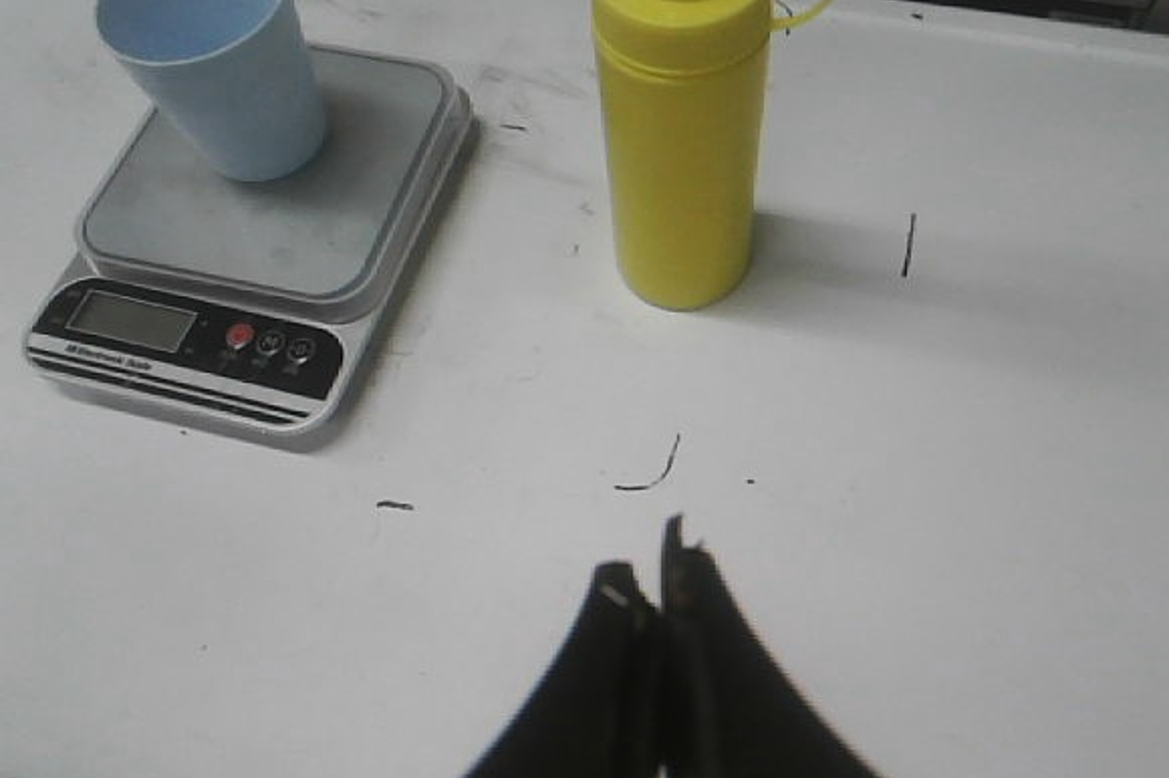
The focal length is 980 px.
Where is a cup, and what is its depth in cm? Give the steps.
Pixel: (198, 23)
Opposite edges: (158, 108), (292, 4)
Apparent size = √((292 - 158)² + (108 - 4)²) = 170 px
Real size ≈ 6.9 cm
Distance = focal length × real size / apparent size = 980 × 6.9 / 170 = 39.8 cm
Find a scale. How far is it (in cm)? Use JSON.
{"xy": [222, 305], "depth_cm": 43.5}
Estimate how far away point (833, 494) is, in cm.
39.8
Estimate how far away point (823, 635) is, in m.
0.369
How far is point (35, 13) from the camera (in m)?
0.570
